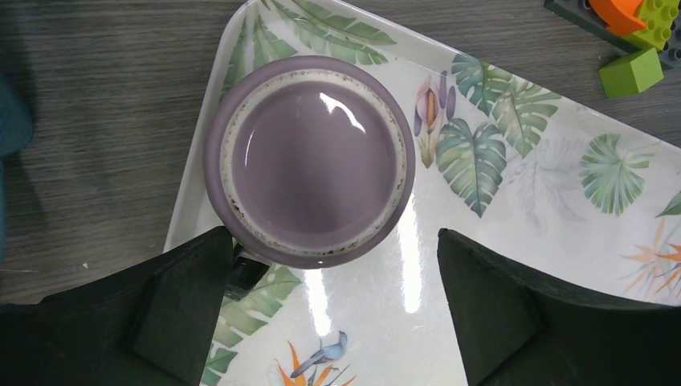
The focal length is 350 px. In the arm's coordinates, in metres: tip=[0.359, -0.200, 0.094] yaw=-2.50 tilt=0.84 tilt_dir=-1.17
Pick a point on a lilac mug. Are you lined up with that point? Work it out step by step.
Lilac mug: pixel (308, 150)
Going straight down, the gripper lands at: (334, 236)
Offset right in the image ~ -0.014 m
Offset up in the image ~ 0.035 m
Image right, in the arm's axes = (cos(yaw), sin(yaw)) = (cos(-2.50), sin(-2.50)) = (-0.801, -0.598)
Image up, in the arm's axes = (-sin(yaw), cos(yaw)) = (0.598, -0.801)
Move = offset right * image right + offset up * image up = -0.014 * (-0.801, -0.598) + 0.035 * (0.598, -0.801) = (0.032, -0.020) m
Target = tip + move = (0.359, -0.200) + (0.032, -0.020) = (0.391, -0.220) m
Length of the move = sqrt(0.032**2 + (-0.020)**2) = 0.038 m
Lined up (within 0.02 m)? 0.038 >= 0.02, so no
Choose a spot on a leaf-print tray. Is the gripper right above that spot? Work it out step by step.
Leaf-print tray: pixel (547, 180)
Going straight down, the gripper lands at: (334, 236)
Offset right in the image ~ 0.181 m
Offset up in the image ~ 0.022 m
Image right, in the arm's axes = (cos(yaw), sin(yaw)) = (cos(-2.50), sin(-2.50)) = (-0.801, -0.598)
Image up, in the arm's axes = (-sin(yaw), cos(yaw)) = (0.598, -0.801)
Move = offset right * image right + offset up * image up = 0.181 * (-0.801, -0.598) + 0.022 * (0.598, -0.801) = (-0.132, -0.126) m
Target = tip + move = (0.359, -0.200) + (-0.132, -0.126) = (0.227, -0.326) m
Length of the move = sqrt((-0.132)**2 + (-0.126)**2) = 0.182 m
Lined up (within 0.02 m)? 0.182 >= 0.02, so no
